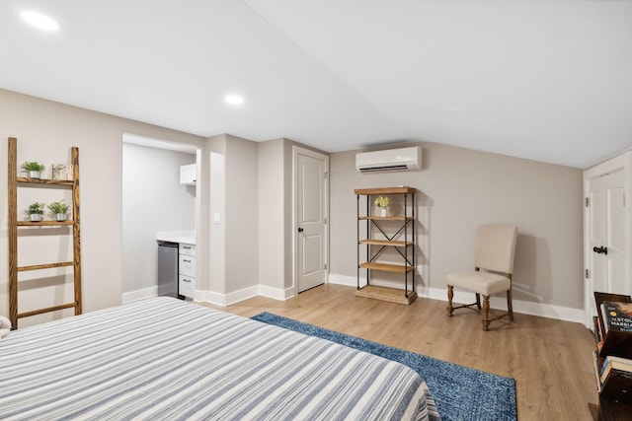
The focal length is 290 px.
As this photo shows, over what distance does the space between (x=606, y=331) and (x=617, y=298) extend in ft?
1.14

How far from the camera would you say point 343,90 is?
91.4 inches

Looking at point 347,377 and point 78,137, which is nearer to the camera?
point 347,377

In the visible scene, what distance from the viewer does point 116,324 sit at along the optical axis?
61.0 inches

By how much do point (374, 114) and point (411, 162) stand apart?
3.99ft

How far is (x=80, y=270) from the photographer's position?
8.37 ft

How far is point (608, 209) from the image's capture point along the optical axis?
7.90ft

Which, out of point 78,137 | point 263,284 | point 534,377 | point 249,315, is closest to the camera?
point 534,377

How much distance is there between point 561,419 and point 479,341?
99 cm

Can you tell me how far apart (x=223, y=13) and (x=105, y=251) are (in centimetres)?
258

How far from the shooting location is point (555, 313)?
326 cm

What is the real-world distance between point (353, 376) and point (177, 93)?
2.42 metres

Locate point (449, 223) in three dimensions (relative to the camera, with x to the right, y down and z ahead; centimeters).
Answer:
(181, 17, 389)

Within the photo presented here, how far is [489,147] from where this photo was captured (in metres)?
3.32

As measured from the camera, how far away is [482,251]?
3.44 m

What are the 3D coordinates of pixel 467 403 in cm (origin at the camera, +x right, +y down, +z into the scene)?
(96, 123, 182)

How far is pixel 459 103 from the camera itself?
2154mm

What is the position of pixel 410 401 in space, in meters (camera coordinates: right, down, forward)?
(0.35, 0.70, 1.05)

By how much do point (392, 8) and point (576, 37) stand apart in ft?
2.32

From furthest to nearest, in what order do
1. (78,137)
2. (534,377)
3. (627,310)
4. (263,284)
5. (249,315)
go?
(263,284) > (249,315) > (78,137) > (534,377) > (627,310)

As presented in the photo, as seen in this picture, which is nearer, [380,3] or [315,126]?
[380,3]

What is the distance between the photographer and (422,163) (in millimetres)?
4047

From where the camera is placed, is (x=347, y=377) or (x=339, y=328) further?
(x=339, y=328)
